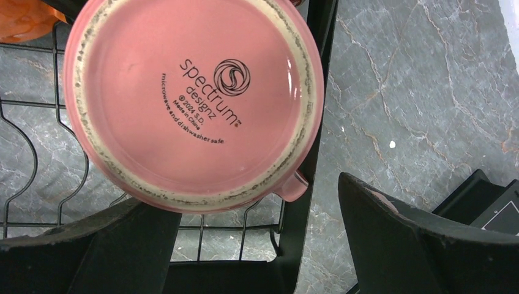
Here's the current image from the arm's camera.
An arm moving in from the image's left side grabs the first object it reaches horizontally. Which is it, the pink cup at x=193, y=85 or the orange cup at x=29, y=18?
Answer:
the orange cup
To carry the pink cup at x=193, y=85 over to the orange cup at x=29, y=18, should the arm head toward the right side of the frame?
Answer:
no
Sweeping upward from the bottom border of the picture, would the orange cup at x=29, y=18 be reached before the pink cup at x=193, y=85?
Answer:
no
